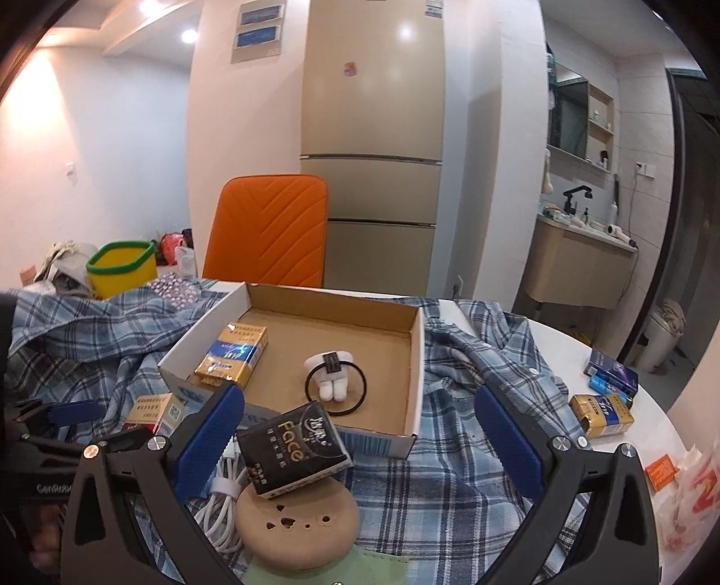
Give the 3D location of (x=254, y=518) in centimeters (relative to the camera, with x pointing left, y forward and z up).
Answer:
(6.4, 12.2, -13.1)

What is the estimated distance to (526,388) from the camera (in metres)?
0.225

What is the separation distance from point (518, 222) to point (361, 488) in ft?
3.863

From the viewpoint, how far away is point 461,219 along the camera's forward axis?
1374 millimetres

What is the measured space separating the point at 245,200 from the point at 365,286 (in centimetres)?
61.6

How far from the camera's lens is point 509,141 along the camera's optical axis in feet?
2.791

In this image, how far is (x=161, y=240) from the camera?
2324 millimetres

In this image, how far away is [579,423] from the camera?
19.4cm

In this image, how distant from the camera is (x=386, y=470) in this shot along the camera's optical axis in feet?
0.578

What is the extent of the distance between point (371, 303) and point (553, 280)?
1210 millimetres

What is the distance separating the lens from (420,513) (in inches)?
5.99

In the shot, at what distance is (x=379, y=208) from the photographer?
967 mm

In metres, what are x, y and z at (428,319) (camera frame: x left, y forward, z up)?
(-0.097, 0.382, -0.023)

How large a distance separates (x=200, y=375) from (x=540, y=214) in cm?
135.2

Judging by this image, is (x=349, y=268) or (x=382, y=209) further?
(x=349, y=268)

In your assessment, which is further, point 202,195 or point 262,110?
point 202,195
